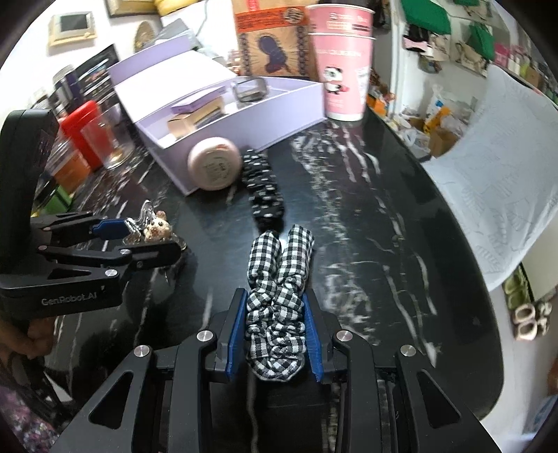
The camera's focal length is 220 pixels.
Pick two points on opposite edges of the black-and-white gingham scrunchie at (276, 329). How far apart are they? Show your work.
Real size ≈ 2.8 cm
Edge pixels: (248, 299), (302, 303)
Size in pixels = √((302 - 248)² + (303 - 299)²) = 54 px
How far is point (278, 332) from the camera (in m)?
0.10
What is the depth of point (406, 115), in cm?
150.8
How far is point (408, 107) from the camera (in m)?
1.47
